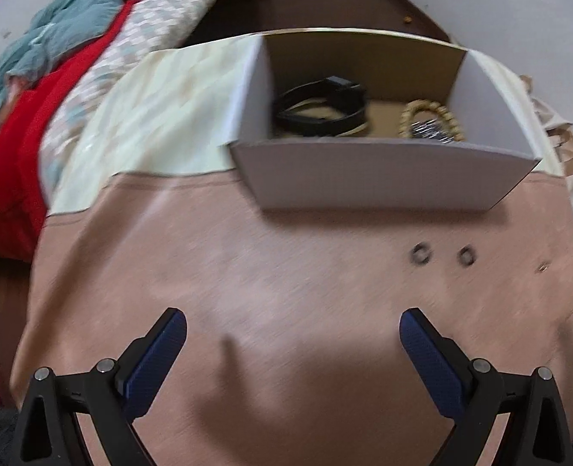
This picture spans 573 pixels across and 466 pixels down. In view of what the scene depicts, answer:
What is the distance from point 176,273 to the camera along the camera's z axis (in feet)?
0.547

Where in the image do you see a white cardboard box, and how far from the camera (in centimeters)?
(375, 182), 13.8 centimeters

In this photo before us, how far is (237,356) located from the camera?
143 mm

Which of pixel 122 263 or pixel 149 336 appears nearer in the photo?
pixel 149 336

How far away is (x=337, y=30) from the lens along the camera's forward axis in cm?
15.0

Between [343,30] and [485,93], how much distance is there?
4.64 inches

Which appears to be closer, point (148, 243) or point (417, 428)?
point (417, 428)

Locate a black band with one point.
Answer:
[319, 110]

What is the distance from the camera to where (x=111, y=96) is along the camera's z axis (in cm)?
26.4

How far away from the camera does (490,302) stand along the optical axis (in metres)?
0.134

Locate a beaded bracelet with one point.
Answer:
(431, 120)

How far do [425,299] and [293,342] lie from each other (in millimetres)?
85

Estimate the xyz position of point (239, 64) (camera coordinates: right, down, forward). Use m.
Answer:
(-0.053, -0.186, 0.245)

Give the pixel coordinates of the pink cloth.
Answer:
[247, 276]

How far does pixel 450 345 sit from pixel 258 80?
184 mm

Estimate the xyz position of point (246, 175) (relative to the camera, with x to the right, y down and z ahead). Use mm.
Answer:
(-22, -31, 138)

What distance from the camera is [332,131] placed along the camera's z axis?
0.185 m

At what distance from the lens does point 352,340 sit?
14.0cm

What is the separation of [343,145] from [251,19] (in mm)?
1682

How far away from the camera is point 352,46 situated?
0.161 meters
